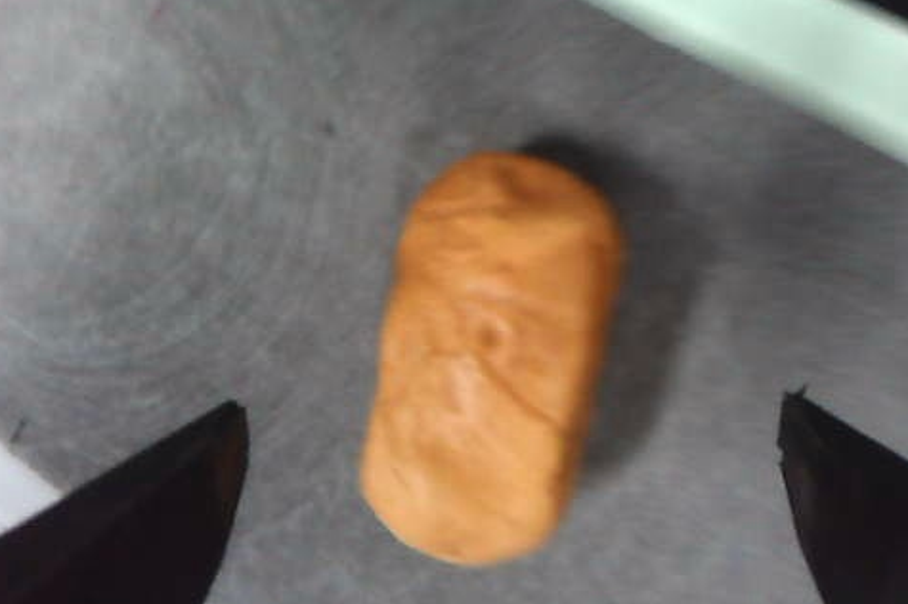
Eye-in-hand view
### Would a 31 millimetres slot accommodate the potato at (494, 356) widthwise?
No.

### how far away is the potato at (494, 356) from the camera in this shot
180 millimetres.

### How long is the potato at (494, 356) physically?
90 millimetres.

